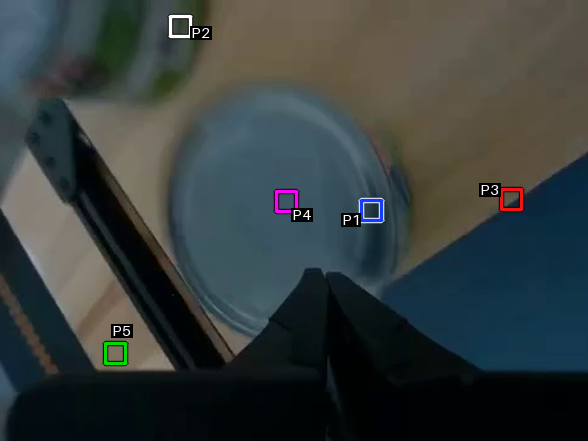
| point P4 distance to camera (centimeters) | 14 |
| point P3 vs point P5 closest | point P3 |
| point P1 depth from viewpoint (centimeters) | 13 |
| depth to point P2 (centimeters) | 15 |
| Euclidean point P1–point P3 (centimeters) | 4 |
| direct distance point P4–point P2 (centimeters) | 8 |
